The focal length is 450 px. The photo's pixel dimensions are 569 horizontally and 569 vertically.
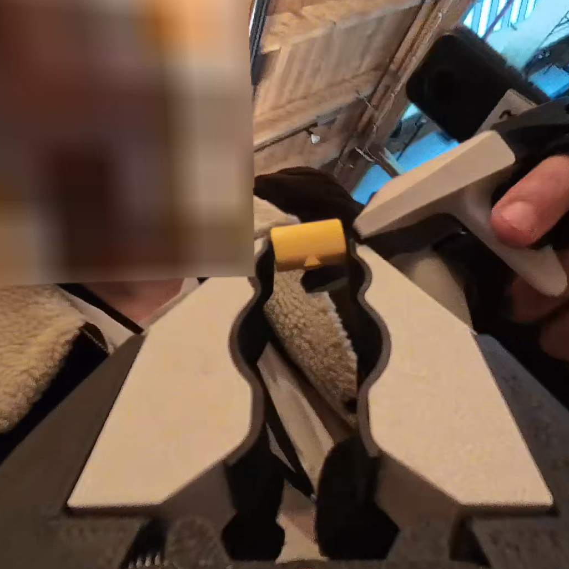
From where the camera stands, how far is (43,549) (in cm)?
6.0

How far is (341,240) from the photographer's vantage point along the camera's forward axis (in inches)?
5.77

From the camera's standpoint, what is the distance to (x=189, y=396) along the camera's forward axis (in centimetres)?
8.1

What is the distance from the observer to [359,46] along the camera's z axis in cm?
495.6

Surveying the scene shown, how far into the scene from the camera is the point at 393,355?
88 mm

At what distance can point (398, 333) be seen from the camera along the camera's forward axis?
0.305 feet

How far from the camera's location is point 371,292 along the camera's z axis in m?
0.106

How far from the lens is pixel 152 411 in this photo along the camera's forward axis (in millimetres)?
79

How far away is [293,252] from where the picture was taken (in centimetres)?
14.6
